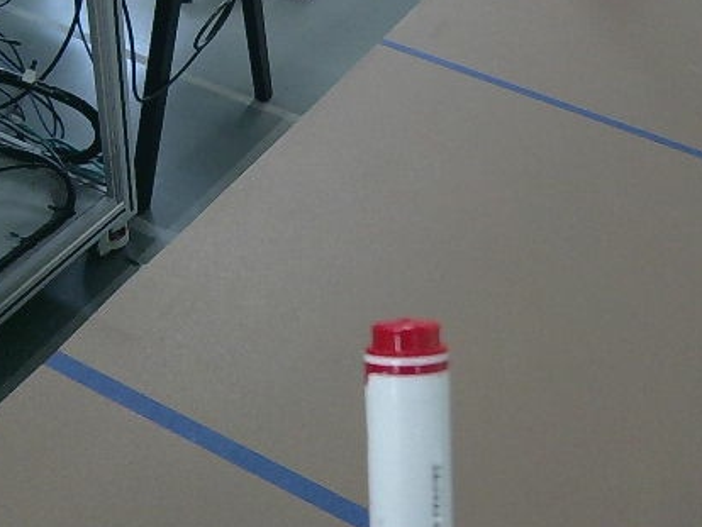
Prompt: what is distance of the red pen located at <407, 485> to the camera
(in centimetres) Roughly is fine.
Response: It's 13 centimetres away.

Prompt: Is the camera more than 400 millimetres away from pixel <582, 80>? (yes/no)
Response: Yes.

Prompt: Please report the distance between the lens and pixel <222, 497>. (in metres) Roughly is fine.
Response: It's 0.35 metres away.

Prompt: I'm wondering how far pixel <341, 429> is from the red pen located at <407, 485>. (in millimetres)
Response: Roughly 255 millimetres in a straight line.

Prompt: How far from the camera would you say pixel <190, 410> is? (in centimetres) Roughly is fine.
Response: That's 38 centimetres.

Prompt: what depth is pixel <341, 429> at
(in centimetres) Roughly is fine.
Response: The depth is 39 centimetres.

